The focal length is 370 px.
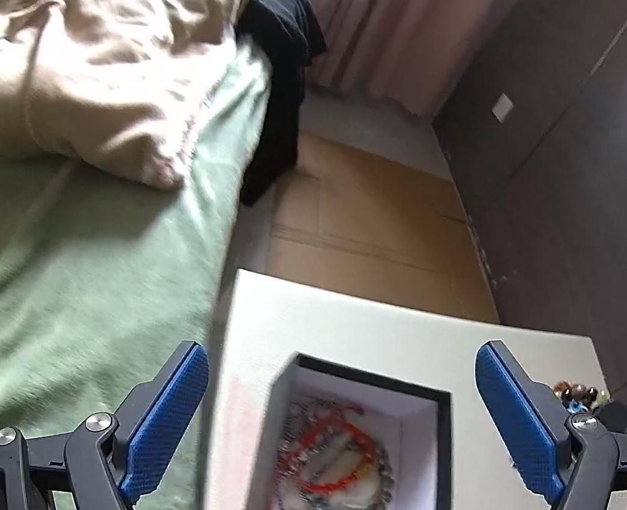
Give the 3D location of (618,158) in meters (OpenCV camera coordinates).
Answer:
(0.737, -0.229, 0.657)

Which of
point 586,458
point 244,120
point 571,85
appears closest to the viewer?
point 586,458

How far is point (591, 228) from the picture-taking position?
0.724 metres

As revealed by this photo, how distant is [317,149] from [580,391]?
3.525 ft

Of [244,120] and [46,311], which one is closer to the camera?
[46,311]

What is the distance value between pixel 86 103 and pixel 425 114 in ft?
5.077

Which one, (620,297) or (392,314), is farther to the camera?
(620,297)

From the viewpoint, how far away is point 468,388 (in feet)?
0.942

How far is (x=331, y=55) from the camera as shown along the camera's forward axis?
132.3 centimetres

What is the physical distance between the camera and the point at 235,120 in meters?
0.425

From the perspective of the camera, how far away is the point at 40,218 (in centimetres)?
23.5

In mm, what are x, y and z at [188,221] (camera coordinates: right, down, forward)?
(-106, -27, 303)

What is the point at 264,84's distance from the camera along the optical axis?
53.6cm

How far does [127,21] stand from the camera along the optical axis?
1.092 feet

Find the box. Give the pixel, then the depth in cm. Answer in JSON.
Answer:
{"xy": [277, 426], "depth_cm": 17.5}

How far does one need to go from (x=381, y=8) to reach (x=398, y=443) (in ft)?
4.647

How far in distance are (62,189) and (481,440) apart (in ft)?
1.325

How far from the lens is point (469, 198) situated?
126.7 centimetres
